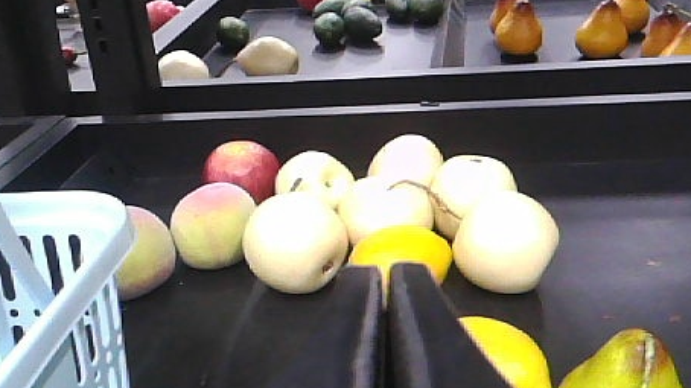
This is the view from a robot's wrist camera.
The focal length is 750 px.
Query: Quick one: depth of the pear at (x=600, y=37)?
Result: 112.9 centimeters
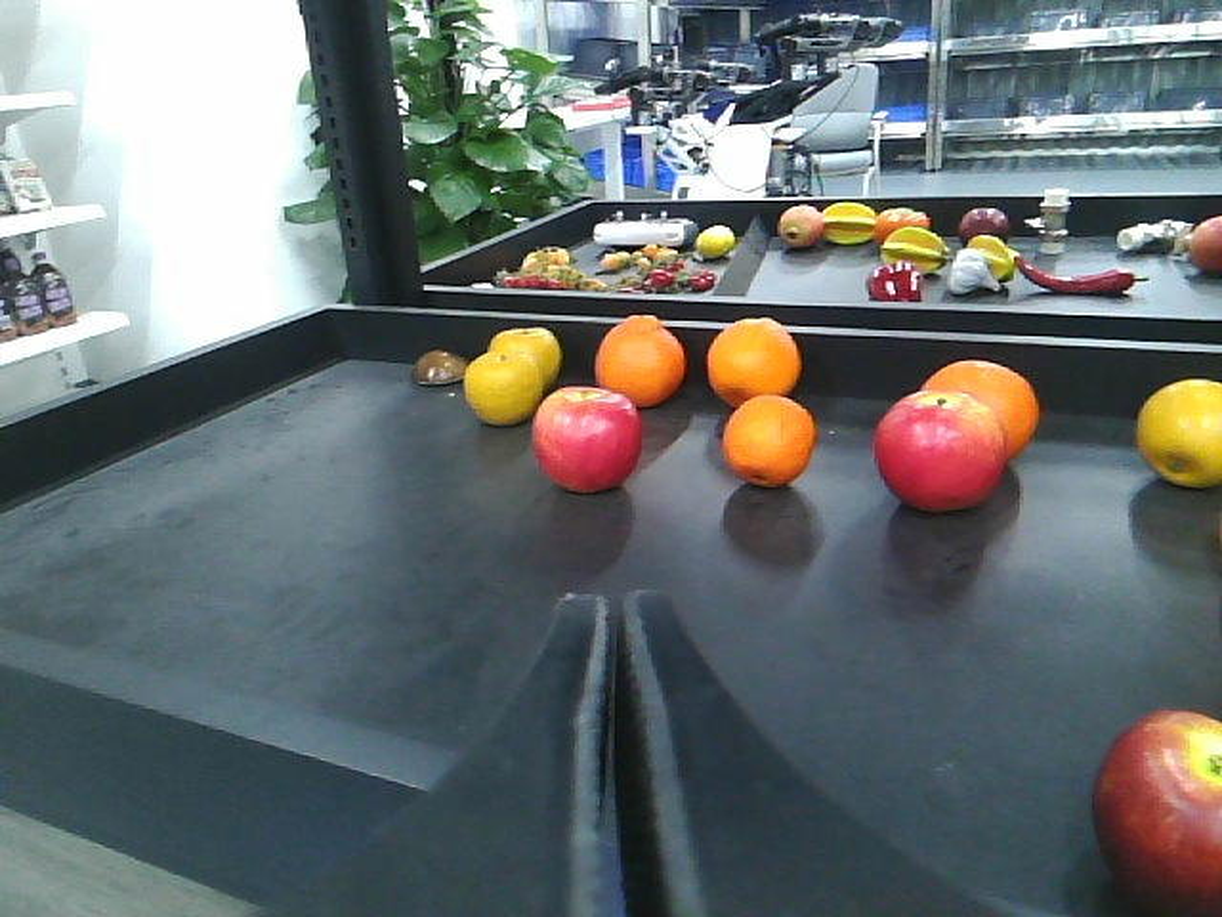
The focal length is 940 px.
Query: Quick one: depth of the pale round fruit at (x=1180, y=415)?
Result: 72.4 centimeters
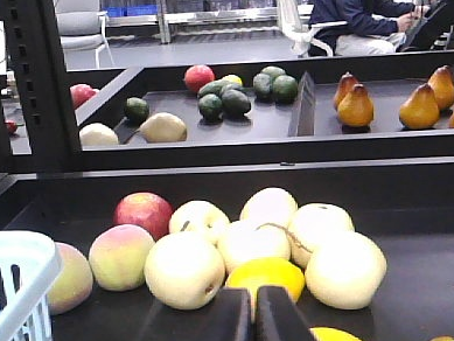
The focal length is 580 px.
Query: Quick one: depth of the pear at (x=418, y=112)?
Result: 112.9 centimeters
